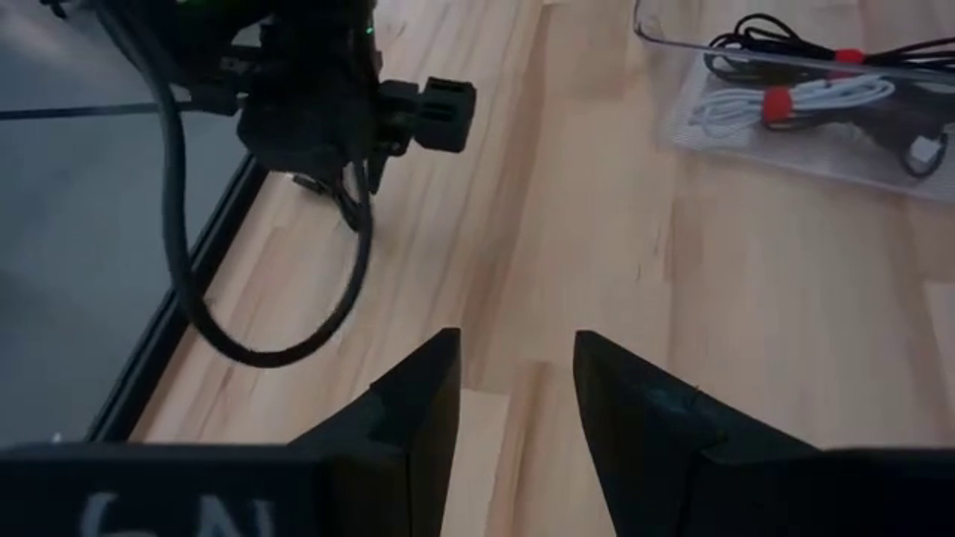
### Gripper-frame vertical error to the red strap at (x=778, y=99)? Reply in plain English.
5.5 centimeters up.

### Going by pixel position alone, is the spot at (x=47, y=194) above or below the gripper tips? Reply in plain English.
The spot at (x=47, y=194) appears above the gripper tips in the image.

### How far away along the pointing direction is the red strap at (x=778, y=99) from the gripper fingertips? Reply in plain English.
26.2 centimeters in the pointing direction.

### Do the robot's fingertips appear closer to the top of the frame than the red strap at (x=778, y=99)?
No.

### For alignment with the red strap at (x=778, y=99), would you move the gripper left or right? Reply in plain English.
It's right for the red strap at (x=778, y=99).

